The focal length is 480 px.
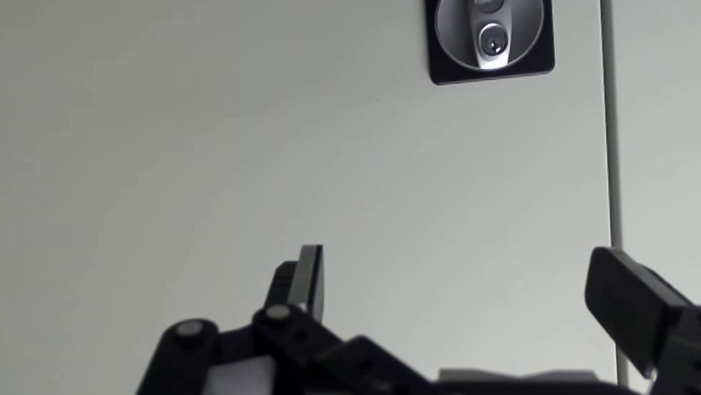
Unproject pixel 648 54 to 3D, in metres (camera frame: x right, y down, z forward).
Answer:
(0.205, -0.098, 0.332)

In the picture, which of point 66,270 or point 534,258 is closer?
point 534,258

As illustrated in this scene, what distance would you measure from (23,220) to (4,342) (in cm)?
11.0

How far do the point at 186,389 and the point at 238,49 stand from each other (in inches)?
12.89

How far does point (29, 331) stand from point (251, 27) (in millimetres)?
322

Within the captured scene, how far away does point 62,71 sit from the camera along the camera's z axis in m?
0.399

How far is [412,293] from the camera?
0.370 metres

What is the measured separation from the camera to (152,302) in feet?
1.321

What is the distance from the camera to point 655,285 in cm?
12.7

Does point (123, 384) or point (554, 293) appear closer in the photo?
point (554, 293)

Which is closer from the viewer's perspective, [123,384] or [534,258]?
[534,258]

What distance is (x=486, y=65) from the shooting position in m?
0.341

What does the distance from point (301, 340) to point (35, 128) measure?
1.316 feet

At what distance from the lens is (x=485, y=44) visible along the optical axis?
1.089 feet

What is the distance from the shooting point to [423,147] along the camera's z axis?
1.180ft

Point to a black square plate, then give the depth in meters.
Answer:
(488, 14), 0.331 meters

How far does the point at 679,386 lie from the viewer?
85 mm

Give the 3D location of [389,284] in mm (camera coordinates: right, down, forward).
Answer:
(30, 67, 372)
